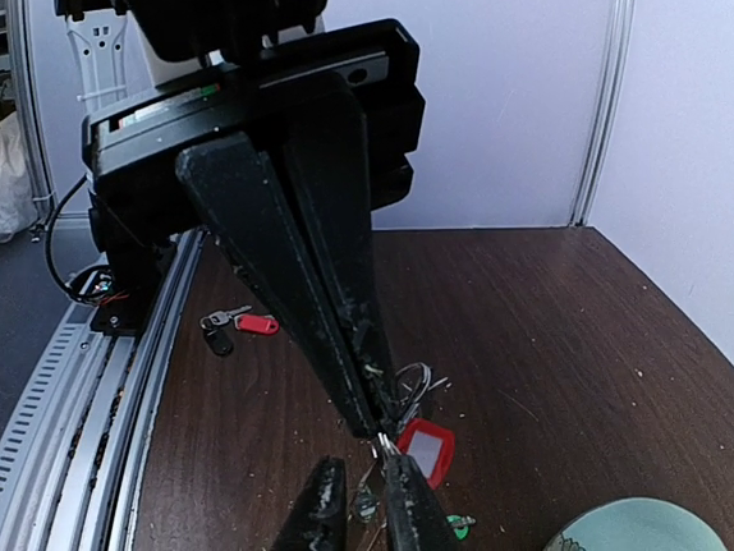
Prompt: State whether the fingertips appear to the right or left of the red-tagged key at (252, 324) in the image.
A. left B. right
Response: B

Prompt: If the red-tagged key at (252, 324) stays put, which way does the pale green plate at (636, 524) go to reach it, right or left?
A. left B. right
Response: A

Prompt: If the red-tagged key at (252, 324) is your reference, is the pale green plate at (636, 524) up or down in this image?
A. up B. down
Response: B

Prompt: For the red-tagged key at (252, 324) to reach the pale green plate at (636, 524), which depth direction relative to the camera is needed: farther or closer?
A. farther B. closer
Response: B

